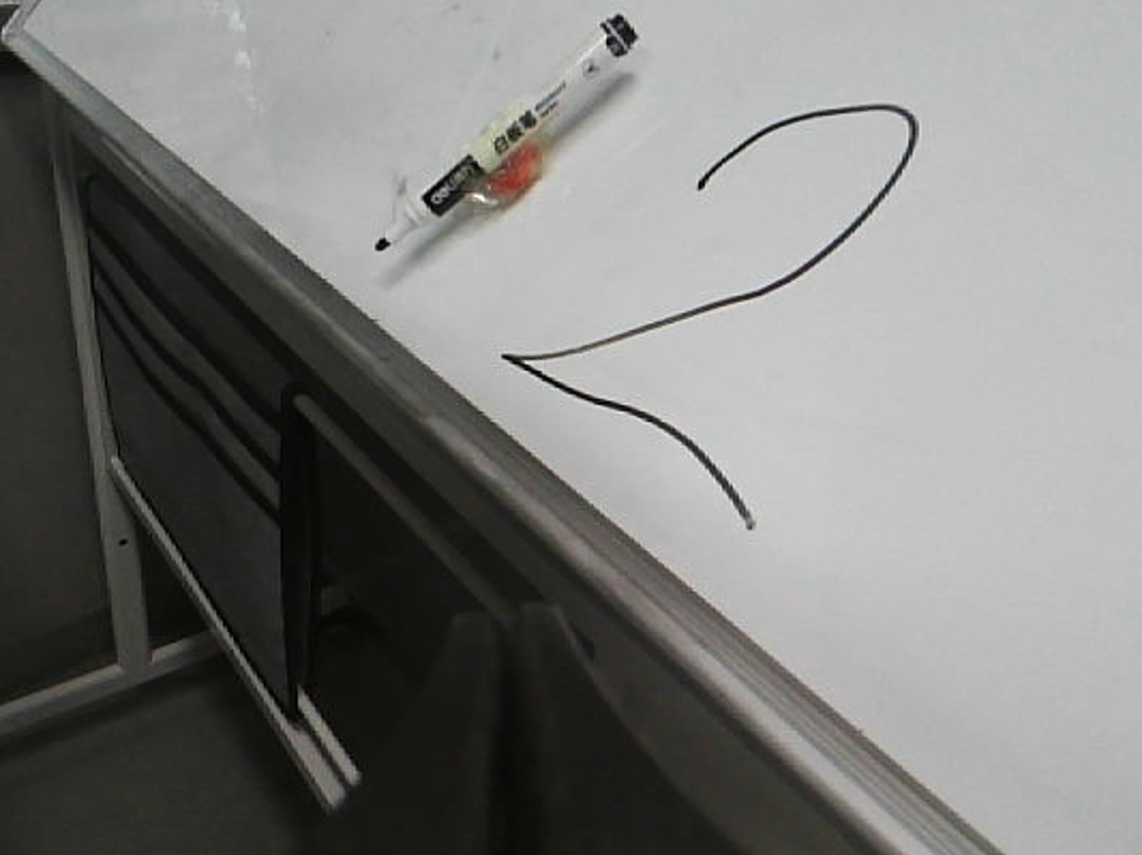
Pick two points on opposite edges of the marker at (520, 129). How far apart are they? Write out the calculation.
Actual span ≈ 14.3 cm
Endpoints: (385, 250), (633, 29)
Apparent span = √((633 − 385)² + (250 − 29)²) = 332 px
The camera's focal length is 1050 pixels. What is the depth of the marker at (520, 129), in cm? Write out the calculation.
Distance = focal length × actual span ÷ apparent span = 1050 × 14.3 ÷ 332 = 45.2 cm
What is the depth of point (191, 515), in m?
0.896
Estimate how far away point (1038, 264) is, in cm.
30.4
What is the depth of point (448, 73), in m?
0.504
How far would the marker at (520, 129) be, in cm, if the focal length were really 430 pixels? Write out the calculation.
Distance = focal length × actual span ÷ apparent span = 430 × 14.3 ÷ 332 = 18.5 cm
